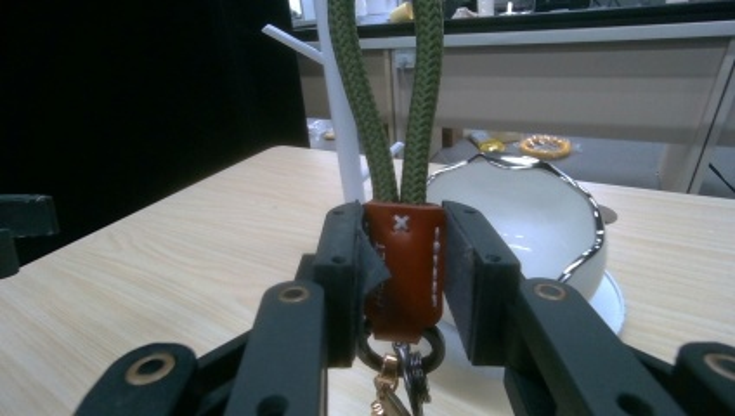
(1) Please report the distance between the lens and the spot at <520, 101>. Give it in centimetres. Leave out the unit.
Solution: 152.1
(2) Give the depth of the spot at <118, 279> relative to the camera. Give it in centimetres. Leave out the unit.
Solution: 38.7
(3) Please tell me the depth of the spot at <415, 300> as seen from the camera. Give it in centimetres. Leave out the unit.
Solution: 8.9
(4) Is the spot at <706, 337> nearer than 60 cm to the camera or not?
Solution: Yes.
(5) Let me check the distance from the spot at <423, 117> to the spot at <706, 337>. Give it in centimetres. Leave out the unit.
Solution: 30.9
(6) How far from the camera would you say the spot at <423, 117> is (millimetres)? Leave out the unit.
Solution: 81
